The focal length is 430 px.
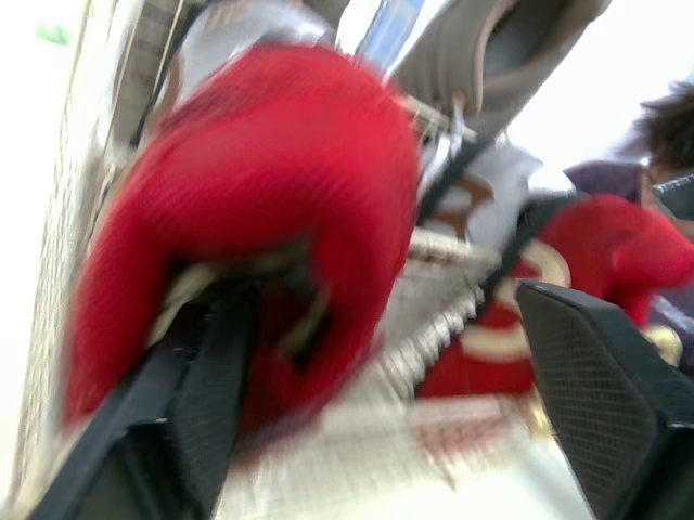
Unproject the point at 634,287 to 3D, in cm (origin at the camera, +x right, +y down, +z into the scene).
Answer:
(11.2, 1.1, 17.0)

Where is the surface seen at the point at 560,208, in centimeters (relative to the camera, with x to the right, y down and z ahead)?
(9.2, -2.3, 19.0)

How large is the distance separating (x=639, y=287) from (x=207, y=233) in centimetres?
17.1

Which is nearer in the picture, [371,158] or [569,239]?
[371,158]

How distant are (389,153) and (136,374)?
0.056 meters

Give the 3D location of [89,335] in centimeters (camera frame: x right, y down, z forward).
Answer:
(-4.2, 1.2, 6.8)

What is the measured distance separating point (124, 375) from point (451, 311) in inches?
6.82

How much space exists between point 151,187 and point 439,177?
0.564 ft

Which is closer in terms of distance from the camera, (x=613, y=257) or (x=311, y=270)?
(x=311, y=270)

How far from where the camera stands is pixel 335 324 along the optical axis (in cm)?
8.2

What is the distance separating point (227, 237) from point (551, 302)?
65 millimetres

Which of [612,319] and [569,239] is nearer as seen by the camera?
[612,319]

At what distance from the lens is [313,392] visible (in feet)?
0.287

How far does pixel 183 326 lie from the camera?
0.074 m

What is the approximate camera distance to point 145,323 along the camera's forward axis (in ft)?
0.231

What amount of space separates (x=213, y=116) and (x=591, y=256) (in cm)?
15.8

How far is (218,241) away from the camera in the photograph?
0.070 meters

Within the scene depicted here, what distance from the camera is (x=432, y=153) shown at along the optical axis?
22.0cm

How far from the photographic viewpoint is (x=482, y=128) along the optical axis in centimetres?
22.7

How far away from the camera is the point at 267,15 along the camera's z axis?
0.474ft

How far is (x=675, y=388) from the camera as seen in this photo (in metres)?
0.061
